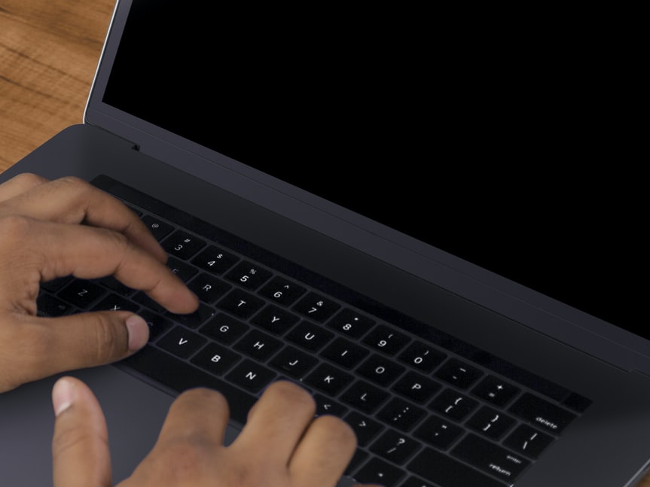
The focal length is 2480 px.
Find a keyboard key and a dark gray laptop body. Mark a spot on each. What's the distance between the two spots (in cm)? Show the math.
Keyboard key: at (187, 378), depth: about 107.4 cm
Dark gray laptop body: at (409, 270), depth: about 111.9 cm
Offset in the image plane: about 10.8 cm
Depth offset = 111.9 - 107.4 = 4.5 cm
Total distance = sqrt(offset in the image plane^2 + depth offset^2) = sqrt(10.8^2 + 4.5^2) = 11.7 cm
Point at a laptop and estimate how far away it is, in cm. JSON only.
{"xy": [431, 147], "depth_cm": 110.7}
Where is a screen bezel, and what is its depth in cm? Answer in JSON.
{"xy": [419, 250], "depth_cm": 111.6}
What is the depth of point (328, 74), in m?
1.126
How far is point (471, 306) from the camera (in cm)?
110.5
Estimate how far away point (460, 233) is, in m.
1.107
